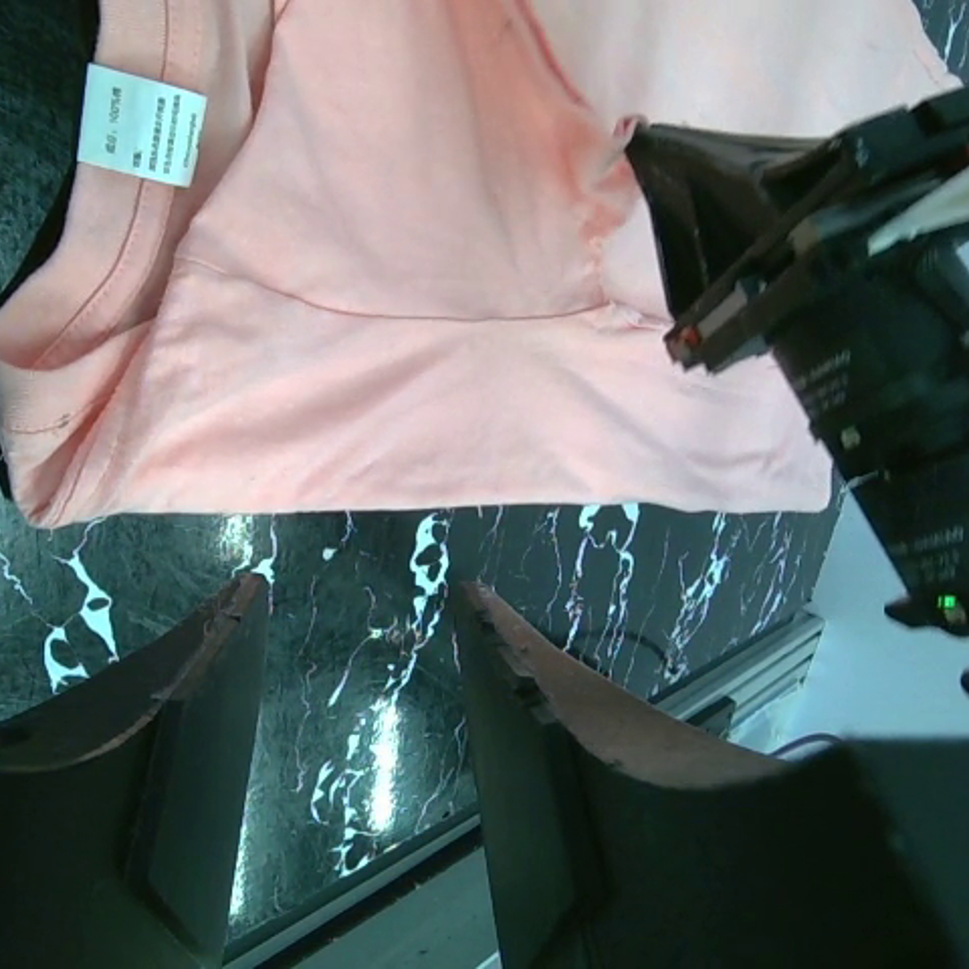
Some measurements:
Operator: Hey, is the white neck label within 10 inches of your fingertips right now? Yes or no?
Robot: Yes
Operator: Fingertips to the cloth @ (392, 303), what's the distance?
Robot: 6.6 inches
